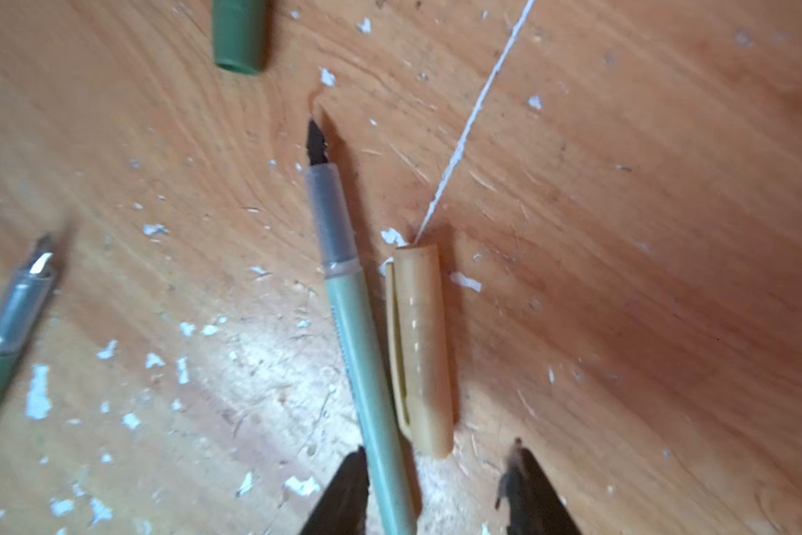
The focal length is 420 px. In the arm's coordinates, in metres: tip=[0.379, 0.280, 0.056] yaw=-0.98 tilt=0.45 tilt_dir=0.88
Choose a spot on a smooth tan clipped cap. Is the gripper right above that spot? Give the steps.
Smooth tan clipped cap: at (422, 349)
Where the gripper would land: (455, 411)
Error right in the picture ≈ -0.009 m
Error up in the picture ≈ 0.018 m
Picture right, in the arm's axes = (cos(yaw), sin(yaw)) = (cos(-0.98), sin(-0.98)) = (0.557, -0.830)
Picture up, in the arm's axes = (-sin(yaw), cos(yaw)) = (0.830, 0.557)
Move = error right × picture right + error up × picture up = -0.009 × (0.557, -0.830) + 0.018 × (0.830, 0.557) = (0.010, 0.017) m
Goal = tip + move = (0.379, 0.280) + (0.010, 0.017) = (0.389, 0.297) m
Distance to move = √(0.010² + 0.017²) = 0.01972 m
Lined up (within 0.02 m)? 0.01972 < 0.02, so yes
